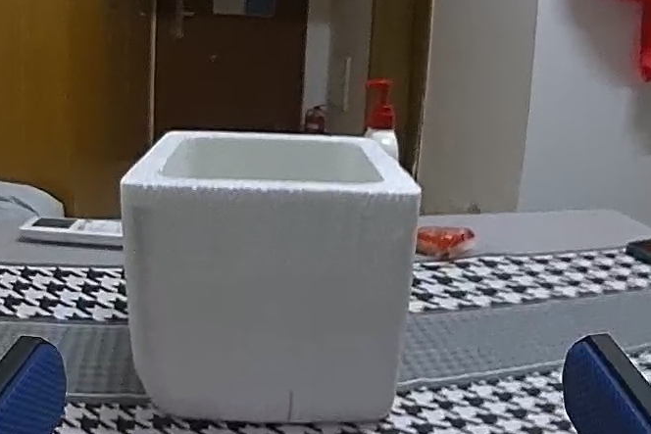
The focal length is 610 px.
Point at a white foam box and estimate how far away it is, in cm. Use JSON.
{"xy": [267, 253], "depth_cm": 34.4}
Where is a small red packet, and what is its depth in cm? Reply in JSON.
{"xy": [435, 240], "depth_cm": 68.9}
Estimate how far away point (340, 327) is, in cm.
36.1
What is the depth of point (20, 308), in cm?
49.7
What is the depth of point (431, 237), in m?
0.694
